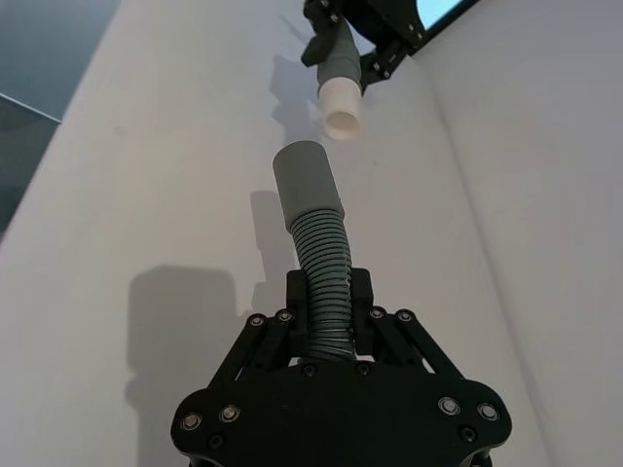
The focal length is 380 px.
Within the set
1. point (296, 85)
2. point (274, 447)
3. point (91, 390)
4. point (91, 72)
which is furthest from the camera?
point (296, 85)

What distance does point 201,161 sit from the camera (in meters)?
0.26

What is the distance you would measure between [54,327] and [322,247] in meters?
0.12

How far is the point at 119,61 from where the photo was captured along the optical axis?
0.25 meters

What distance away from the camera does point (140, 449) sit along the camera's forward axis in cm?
15.8

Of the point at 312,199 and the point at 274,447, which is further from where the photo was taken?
the point at 312,199

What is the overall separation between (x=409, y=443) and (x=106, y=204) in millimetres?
180

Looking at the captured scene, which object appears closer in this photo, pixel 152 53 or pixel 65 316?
pixel 65 316

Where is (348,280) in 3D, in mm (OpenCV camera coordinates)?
(15, 20, 164)

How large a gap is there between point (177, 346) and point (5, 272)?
7.9 centimetres

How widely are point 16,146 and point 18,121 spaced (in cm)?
8.5

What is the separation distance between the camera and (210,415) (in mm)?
101

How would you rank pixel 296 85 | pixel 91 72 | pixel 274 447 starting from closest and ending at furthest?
pixel 274 447 → pixel 91 72 → pixel 296 85

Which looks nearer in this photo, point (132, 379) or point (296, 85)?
point (132, 379)

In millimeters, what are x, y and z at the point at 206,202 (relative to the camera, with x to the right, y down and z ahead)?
(-68, -19, 243)

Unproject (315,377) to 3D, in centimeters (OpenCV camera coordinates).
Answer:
(0.1, 4.4, 11.7)

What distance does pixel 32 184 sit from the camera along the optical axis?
178mm

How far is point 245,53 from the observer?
13.85 inches

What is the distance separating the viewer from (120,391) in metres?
0.16

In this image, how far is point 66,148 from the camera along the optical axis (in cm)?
19.7

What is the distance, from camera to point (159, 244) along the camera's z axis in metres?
0.21

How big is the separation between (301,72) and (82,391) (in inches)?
14.33

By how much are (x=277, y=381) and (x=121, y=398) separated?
9.1cm
